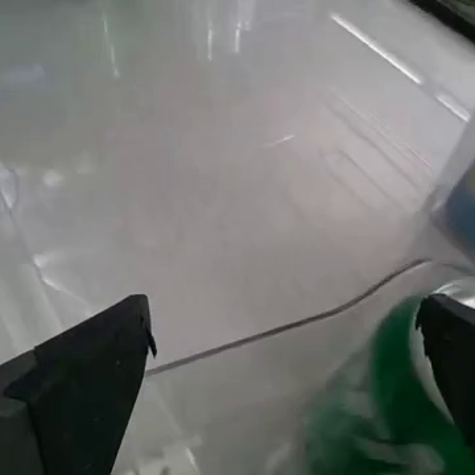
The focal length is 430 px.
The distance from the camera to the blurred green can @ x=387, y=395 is 13.7 centimeters.
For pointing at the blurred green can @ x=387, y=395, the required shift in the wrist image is down.
